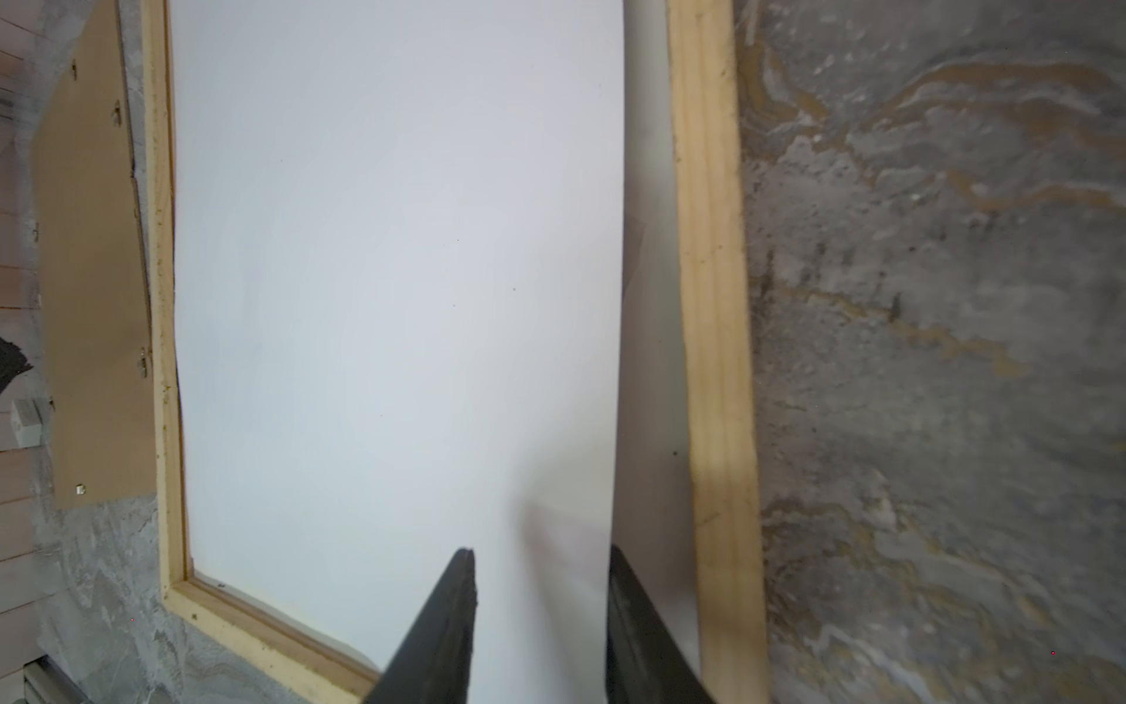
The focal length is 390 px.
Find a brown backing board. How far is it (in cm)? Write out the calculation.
Location: (91, 257)
Edge pixels: (76, 44), (107, 499)
Apparent size = √((107 - 76)² + (499 - 44)²) = 456 px
Real size ≈ 41.0 cm
Distance from the camera = focal length · real size / apparent size = 390 · 41.0 / 456 = 35.1 cm
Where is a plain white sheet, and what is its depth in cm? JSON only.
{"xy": [400, 138], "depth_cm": 13.7}
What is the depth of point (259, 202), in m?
0.19
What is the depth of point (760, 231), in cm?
10.3
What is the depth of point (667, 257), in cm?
11.2
